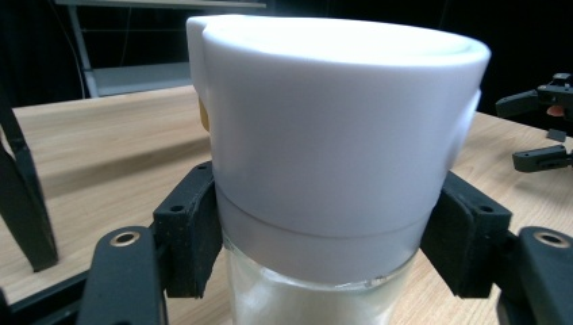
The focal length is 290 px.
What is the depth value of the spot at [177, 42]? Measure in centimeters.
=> Its depth is about 183.7 centimeters.
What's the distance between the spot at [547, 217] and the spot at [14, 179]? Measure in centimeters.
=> Around 39.3 centimeters, point to point.
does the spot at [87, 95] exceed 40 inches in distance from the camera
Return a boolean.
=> true
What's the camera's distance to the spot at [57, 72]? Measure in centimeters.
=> Around 164.9 centimeters.
